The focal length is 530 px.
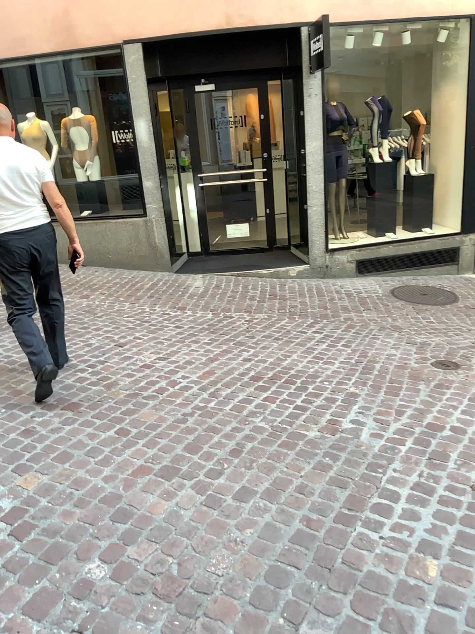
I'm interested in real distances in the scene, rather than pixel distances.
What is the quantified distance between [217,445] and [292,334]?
1868 millimetres

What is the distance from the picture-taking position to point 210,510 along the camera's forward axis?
2.18 m

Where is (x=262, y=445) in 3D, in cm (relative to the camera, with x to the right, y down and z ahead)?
(12, 65, 264)

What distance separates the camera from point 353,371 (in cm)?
359

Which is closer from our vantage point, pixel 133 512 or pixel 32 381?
pixel 133 512

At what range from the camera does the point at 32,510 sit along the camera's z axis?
2.22 meters

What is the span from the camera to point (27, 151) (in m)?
3.02

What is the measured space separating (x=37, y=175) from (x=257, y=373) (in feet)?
5.99

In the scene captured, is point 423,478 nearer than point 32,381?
Yes

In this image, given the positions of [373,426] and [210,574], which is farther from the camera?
[373,426]

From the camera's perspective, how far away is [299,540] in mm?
2014

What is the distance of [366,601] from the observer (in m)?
1.74

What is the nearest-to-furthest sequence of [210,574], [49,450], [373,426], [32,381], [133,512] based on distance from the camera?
[210,574], [133,512], [49,450], [373,426], [32,381]

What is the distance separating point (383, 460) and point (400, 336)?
2001 millimetres

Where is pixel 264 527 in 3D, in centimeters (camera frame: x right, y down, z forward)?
(10, 84, 208)

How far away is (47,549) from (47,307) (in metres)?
1.68

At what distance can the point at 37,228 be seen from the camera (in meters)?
3.10

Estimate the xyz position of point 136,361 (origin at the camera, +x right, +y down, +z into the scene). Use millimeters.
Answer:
(-720, 326, 3701)

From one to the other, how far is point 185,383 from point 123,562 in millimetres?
1486

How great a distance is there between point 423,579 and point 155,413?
5.34 feet

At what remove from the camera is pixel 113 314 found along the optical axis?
15.7 ft

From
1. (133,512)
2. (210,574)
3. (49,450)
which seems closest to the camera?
(210,574)

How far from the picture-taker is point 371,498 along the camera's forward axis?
223cm
